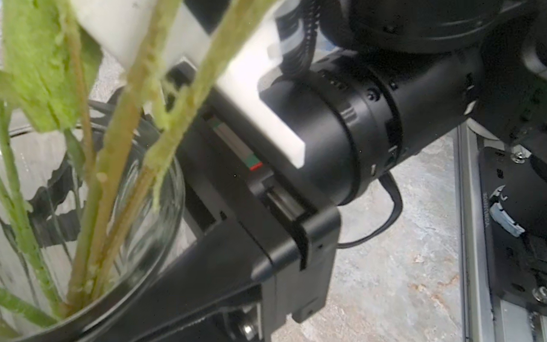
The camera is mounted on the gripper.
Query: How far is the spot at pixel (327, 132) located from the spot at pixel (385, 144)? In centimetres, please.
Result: 2.5
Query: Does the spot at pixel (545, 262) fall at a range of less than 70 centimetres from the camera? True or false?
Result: True.
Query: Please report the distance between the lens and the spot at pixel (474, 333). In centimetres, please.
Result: 38.5
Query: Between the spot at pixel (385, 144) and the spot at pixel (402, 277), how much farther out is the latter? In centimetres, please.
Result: 23.4
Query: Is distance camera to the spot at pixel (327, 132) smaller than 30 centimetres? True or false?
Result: True.
